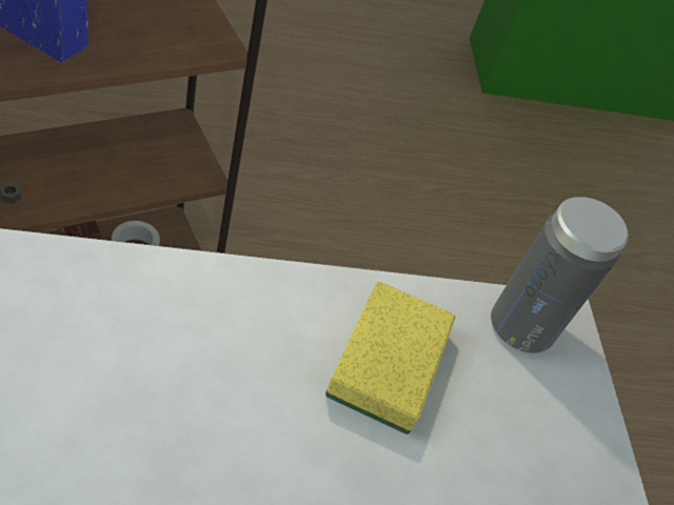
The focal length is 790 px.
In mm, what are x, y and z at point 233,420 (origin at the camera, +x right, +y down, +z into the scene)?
(-79, 128, 600)

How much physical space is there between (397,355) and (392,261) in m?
1.29

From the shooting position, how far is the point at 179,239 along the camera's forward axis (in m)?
1.81

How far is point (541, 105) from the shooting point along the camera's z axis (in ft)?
8.10

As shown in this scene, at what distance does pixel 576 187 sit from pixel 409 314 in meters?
1.71

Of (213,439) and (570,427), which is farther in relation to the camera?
(570,427)

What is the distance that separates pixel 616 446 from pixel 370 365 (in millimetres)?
217

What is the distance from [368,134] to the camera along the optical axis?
221.2cm

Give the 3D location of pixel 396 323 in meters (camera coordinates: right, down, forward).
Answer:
(0.049, 0.059, 0.658)

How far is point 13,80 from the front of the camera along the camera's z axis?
1.15 metres

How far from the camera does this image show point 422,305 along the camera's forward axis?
0.68 m

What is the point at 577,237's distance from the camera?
60.0 cm

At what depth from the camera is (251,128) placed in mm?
2125

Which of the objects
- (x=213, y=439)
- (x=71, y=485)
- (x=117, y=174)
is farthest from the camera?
(x=117, y=174)

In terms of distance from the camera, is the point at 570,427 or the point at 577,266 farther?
the point at 570,427

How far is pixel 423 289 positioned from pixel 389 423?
148mm

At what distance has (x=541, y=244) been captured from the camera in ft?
2.06

